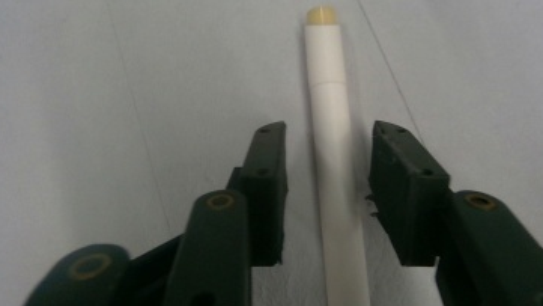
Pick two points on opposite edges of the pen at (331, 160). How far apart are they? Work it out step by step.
Physical span ≈ 1.2 cm
Endpoints: (314, 162), (352, 158)
Span in the image = √((352 - 314)² + (162 - 158)²) = 38 px
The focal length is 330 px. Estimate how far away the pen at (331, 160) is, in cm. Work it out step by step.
Distance from the camera = focal length × physical span / span in the image = 330 × 1.2 / 38 = 10.4 cm
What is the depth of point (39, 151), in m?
0.116
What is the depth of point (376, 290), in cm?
10.7
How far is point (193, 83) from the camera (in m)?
0.120
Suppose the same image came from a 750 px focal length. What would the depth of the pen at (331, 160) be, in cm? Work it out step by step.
Distance from the camera = focal length × physical span / span in the image = 750 × 1.2 / 38 = 23.7 cm
